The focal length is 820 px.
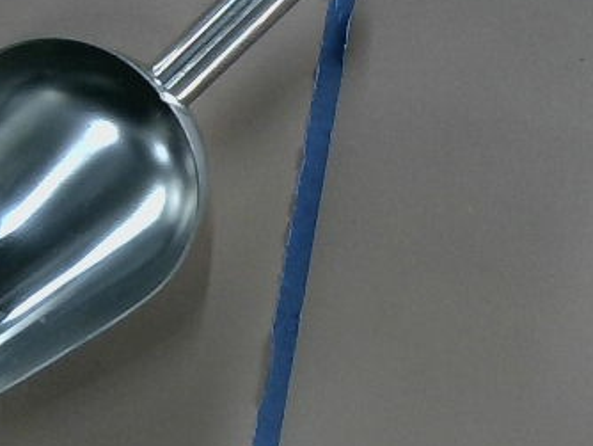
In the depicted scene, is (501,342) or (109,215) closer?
(109,215)

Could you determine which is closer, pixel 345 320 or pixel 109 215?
pixel 109 215

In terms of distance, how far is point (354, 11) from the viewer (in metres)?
0.316

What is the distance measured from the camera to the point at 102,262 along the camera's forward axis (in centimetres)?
29.7

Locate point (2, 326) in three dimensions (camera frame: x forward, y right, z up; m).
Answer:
(0.302, -0.105, -0.037)

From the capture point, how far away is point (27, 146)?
0.291m

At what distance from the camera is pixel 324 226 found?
0.319m

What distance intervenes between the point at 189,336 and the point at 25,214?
76 millimetres

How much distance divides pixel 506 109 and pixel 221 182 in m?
0.115

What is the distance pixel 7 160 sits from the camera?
0.958 ft

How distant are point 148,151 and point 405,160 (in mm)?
98

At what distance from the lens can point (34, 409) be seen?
0.326 metres

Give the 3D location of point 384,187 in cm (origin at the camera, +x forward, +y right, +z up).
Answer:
(31.7, 3.4, 1.4)

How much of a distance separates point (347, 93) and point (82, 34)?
0.345 ft

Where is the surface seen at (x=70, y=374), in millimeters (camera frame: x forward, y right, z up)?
(325, -87, -58)

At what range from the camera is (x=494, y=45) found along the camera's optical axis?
31.4 centimetres

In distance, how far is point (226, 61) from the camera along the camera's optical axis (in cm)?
27.4

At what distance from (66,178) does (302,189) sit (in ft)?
0.285

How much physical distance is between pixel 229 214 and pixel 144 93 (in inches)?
2.45

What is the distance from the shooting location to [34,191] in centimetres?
29.4

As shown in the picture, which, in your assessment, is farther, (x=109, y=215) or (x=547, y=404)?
(x=547, y=404)
